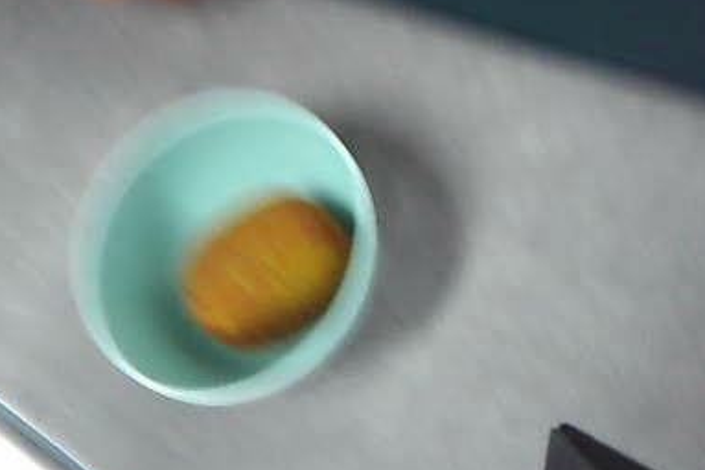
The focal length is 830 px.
Which direction must the bowl at pixel x=131, y=247 be moved, horizontally, to be centred in the photograph?
right
I need to know whether the golden oval fruit is too wide for fingers that open to 100 mm. Is it?
no
Is the bowl at pixel x=131, y=247 sitting left or right of the golden oval fruit in the photo?
left
